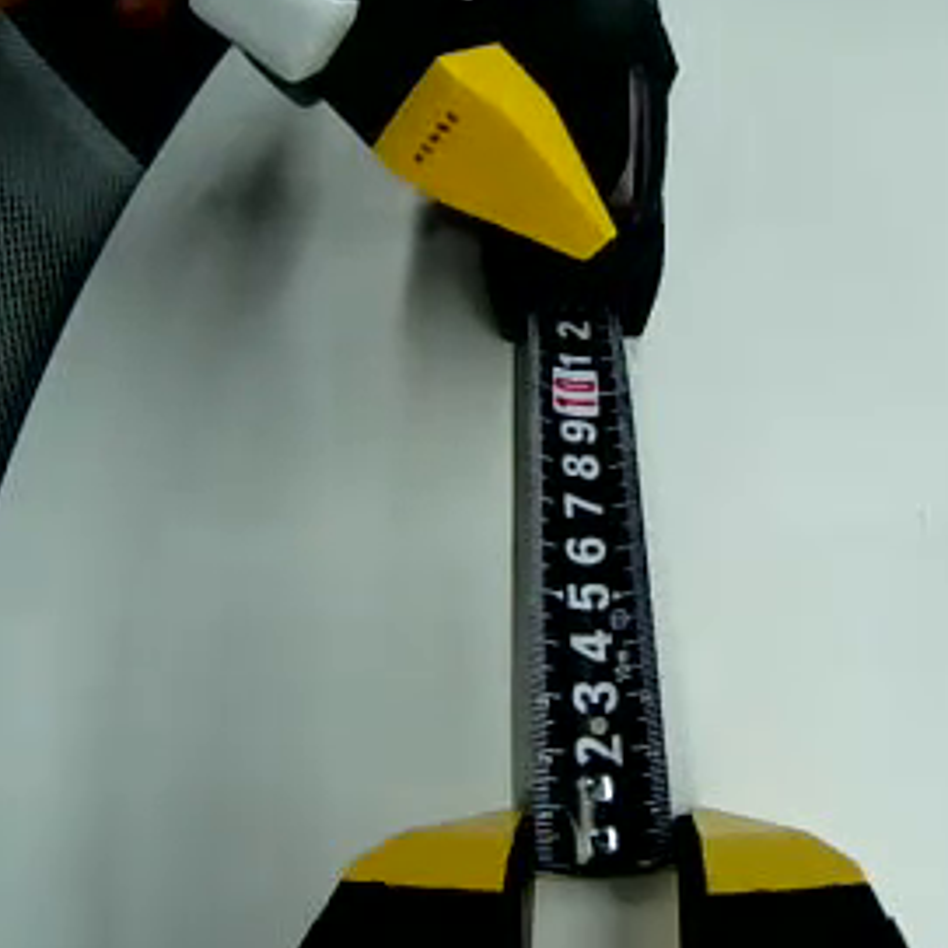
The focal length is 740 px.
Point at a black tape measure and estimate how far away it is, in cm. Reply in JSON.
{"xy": [596, 746], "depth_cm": 12.0}
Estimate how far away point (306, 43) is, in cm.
11.7
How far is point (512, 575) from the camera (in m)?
0.153
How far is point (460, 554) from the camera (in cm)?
15.6
